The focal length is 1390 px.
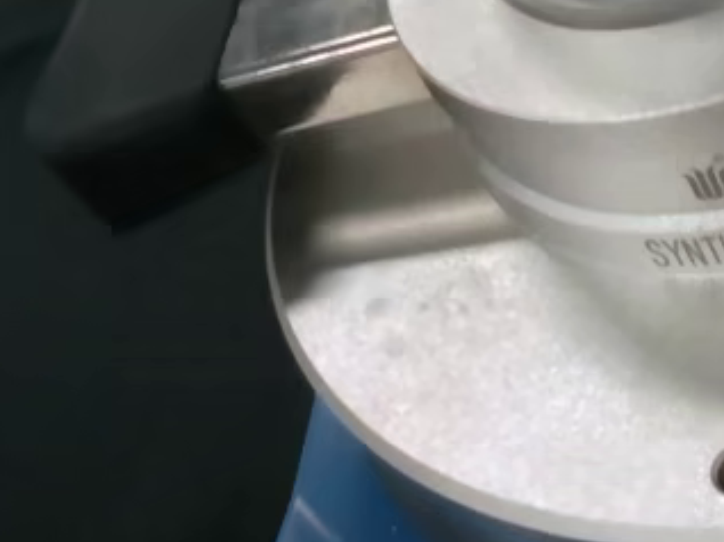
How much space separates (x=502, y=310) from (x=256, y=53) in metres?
0.049

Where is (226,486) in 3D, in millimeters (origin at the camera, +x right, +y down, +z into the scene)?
(-29, 46, 297)

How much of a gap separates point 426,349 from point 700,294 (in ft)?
0.111

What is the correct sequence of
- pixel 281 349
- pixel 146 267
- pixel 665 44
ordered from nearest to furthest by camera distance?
1. pixel 665 44
2. pixel 281 349
3. pixel 146 267

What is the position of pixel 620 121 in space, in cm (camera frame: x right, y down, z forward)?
(2.6, -1.5, 14.1)

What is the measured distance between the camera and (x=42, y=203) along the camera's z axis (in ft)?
1.298

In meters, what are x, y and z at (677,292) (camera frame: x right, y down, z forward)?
(0.036, 0.002, 0.157)

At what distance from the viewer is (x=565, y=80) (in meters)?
0.147

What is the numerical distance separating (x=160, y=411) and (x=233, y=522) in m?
0.042

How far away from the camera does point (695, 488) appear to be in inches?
5.53

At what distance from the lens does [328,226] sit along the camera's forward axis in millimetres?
192

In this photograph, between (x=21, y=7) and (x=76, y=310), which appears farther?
(x=21, y=7)

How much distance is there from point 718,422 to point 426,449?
0.110 feet

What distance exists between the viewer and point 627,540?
0.141 metres

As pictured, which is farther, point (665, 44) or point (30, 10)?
point (30, 10)

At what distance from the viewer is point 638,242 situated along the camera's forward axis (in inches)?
6.10

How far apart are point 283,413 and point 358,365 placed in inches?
5.20

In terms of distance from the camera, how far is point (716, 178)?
145mm

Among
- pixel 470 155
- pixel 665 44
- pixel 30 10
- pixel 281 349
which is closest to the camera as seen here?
pixel 665 44

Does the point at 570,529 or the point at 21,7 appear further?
the point at 21,7

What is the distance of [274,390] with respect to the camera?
30.8cm

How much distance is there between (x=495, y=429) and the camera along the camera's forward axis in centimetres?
15.7

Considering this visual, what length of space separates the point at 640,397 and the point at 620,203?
21 millimetres
